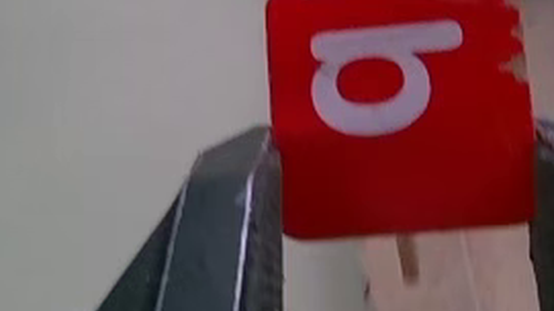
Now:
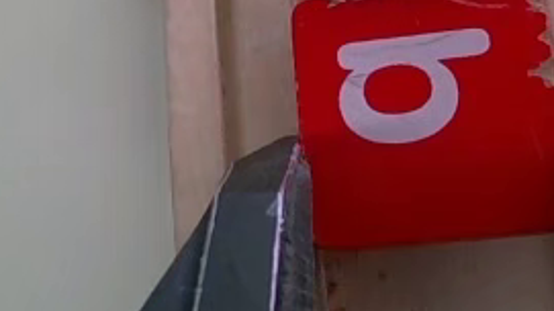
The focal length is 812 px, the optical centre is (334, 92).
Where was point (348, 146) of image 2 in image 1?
moved
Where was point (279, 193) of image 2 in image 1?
on the gripper
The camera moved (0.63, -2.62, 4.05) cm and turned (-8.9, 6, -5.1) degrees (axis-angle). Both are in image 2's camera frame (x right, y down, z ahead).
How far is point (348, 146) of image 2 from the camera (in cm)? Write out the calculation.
Same point in image 1: it moved, so can't triangulate
Depth: about 9.2 cm
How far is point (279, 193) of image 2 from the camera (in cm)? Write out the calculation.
Same point in image 1: it moves with the camera, so can't triangulate
Depth: about 8.0 cm
